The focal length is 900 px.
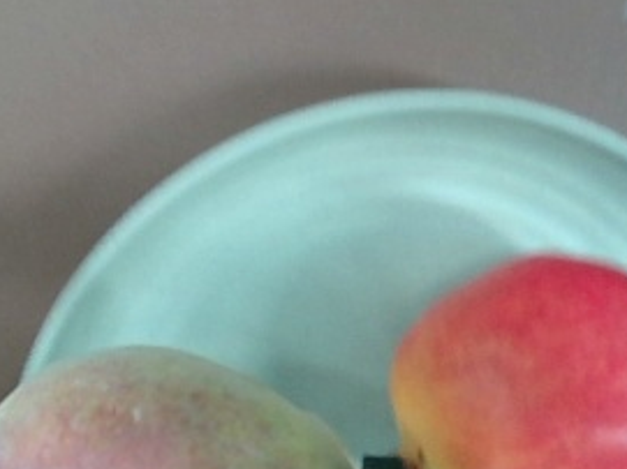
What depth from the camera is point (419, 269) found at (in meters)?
0.27

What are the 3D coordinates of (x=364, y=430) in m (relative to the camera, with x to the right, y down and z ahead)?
(0.015, 0.059, 0.278)

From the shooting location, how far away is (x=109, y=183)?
0.26m

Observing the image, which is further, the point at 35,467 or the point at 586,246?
the point at 586,246

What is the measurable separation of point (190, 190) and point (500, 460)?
10.2cm

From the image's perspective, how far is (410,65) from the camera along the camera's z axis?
0.860 ft

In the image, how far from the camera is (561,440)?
0.706 ft

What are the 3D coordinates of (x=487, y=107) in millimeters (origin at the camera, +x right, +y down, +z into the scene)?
(46, -35, 245)

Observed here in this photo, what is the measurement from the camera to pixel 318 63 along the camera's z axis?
10.16 inches

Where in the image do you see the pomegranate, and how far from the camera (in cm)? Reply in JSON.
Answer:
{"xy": [563, 412], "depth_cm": 21.5}

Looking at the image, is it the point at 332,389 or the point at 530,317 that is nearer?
the point at 530,317

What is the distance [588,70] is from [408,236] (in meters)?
0.07

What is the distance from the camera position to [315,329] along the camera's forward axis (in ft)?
0.88

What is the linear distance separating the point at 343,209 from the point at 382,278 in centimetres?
2.5

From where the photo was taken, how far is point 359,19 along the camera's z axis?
257 millimetres

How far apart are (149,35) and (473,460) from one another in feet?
0.47

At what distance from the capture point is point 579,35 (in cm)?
26.8

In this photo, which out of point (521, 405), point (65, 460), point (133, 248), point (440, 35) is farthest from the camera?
point (440, 35)
